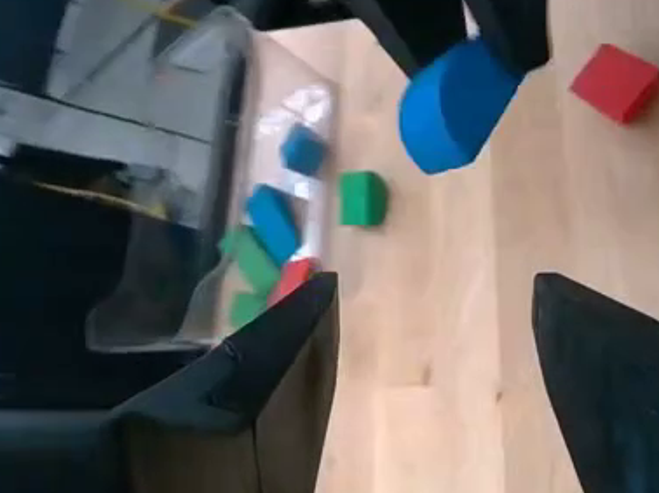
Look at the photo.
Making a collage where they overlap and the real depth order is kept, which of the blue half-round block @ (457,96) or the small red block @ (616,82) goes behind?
the small red block
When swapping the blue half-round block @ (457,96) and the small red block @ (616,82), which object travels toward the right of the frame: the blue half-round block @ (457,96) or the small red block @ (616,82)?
the blue half-round block
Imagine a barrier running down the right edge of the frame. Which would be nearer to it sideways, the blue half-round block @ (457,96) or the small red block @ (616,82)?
the small red block
